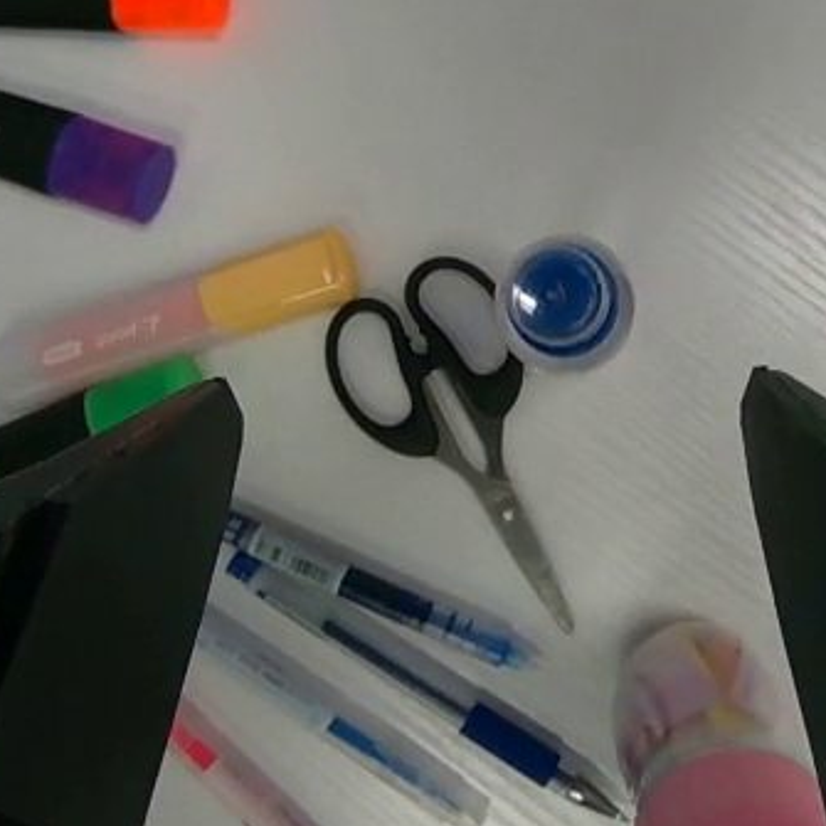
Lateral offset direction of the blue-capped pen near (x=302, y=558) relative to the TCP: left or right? left
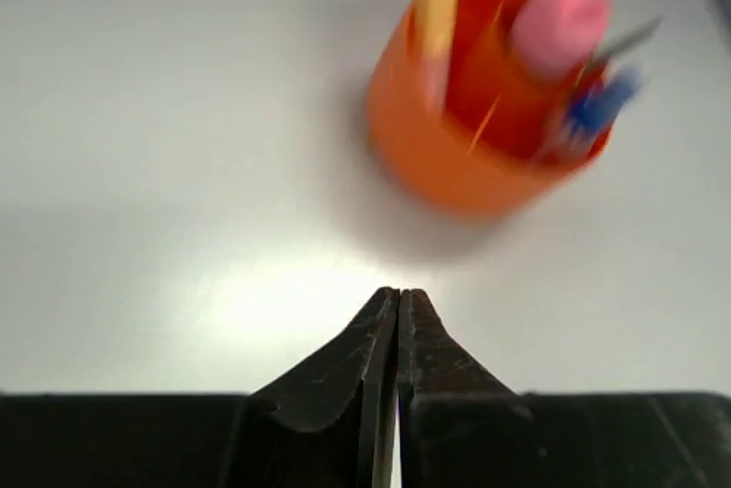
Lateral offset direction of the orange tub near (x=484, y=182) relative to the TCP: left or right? right
